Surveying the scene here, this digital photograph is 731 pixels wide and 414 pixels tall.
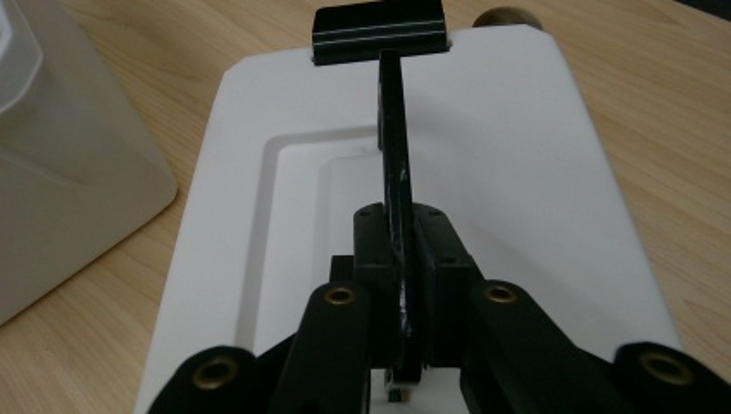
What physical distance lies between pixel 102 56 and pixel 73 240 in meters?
0.174

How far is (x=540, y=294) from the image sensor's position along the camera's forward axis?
122 millimetres

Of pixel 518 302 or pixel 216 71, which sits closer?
pixel 518 302

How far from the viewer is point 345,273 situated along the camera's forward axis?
87mm

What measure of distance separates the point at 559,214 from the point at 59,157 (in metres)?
0.212

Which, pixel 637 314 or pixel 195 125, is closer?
pixel 637 314

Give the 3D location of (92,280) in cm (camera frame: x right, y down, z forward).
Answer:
(-17.0, 4.6, 23.3)

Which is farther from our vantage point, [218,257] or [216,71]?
[216,71]

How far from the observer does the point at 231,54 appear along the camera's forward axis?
0.284 metres

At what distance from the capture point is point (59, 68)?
0.156 metres

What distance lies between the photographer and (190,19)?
303 millimetres

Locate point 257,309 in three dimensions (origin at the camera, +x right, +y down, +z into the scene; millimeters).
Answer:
(-42, 41, 149)

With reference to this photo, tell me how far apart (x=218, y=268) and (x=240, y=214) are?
0.026m

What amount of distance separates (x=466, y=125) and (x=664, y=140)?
0.138 metres

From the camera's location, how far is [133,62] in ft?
0.964

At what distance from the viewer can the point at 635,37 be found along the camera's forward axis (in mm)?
246

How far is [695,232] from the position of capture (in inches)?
7.85

